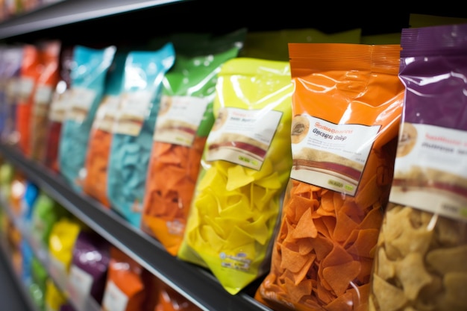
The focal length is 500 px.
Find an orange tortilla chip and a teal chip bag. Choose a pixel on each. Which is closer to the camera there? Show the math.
Orange tortilla chip: pixel (342, 275), depth ≈ 49.0 cm
Teal chip bag: pixel (135, 129), depth ≈ 76.3 cm
Comparison: 49.0 < 76.3
Answer: orange tortilla chip
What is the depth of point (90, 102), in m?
0.903
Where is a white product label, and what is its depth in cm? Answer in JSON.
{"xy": [330, 152], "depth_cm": 50.2}
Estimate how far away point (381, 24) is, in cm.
66.6
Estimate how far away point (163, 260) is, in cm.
65.0
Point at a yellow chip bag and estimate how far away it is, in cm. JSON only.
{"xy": [242, 174], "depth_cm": 57.9}
